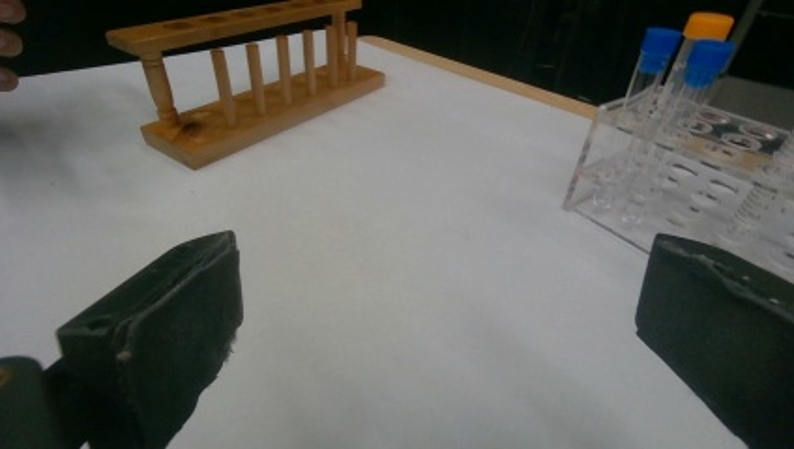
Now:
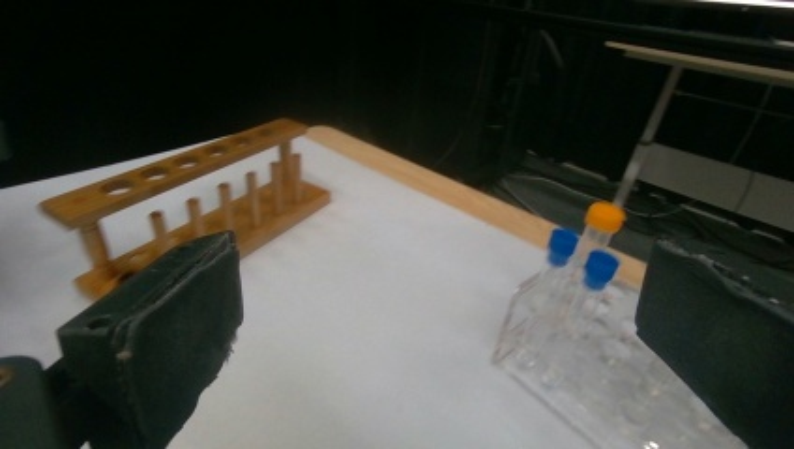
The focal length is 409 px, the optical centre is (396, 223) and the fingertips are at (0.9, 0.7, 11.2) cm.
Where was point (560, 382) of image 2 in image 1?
[643, 218]
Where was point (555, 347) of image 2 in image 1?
[642, 171]
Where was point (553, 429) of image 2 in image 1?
[635, 260]
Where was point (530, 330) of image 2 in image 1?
[613, 159]
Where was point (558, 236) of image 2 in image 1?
[656, 35]
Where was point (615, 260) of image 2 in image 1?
[726, 51]
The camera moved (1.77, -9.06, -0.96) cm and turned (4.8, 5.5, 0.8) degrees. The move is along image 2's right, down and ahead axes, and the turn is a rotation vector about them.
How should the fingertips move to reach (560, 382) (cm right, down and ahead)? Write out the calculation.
Match in image 1: (643, 218)
Lens distortion: small
Without the rotation = (643, 218) rotated by (-4.8, -5.5, -0.8) degrees = (593, 249)
Disparity in y = 249 - 382 = -133 px
Pixels from centre = 249 - 223 = 26 px
Depth = (focal length * move down - pixels from centre * move ahead) / disparity = (409 * (-9.06) - 26 * (-0.96)) / (-133) = (-3705.54 - (-24.96)) / (-133) = -3680.58 / (-133) = 27.7 cm
Right of the camera ~ 11.3 cm
Down from the camera ~ 10.9 cm
Offset = (right, down, depth) - fingertips = (11.3, 10.9, 27.7) - (0.9, 0.7, 11.2) = (10.4, 10.2, 16.5) cm
Would closing now pinch that exact spot? no
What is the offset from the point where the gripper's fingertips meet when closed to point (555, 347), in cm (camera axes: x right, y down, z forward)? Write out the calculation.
Match in image 1: (642, 171)
Lens distortion: small
Without the rotation = (642, 171) rotated by (-4.8, -5.5, -0.8) degrees = (589, 204)
Disparity in y = 204 - 347 = -143 px
Pixels from centre = 204 - 223 = -19 px
Depth = (focal length * move down - pixels from centre * move ahead) / disparity = (409 * (-9.06) - (-19) * (-0.96)) / (-143) = (-3705.54 - 18.24) / (-143) = -3723.78 / (-143) = 26.0 cm
Right of the camera = (x - centre x) * depth / focal length = (555 - 396) * 26.0 / 409 = 10.1 cm
Down from the camera = (y - centre y) * depth / focal length = (347 - 223) * 26.0 / 409 = 7.9 cm
Offset = (right, down, depth) - fingertips = (10.1, 7.9, 26.0) - (0.9, 0.7, 11.2) = (9.2, 7.2, 14.8) cm
Would closing now pinch that exact spot? no
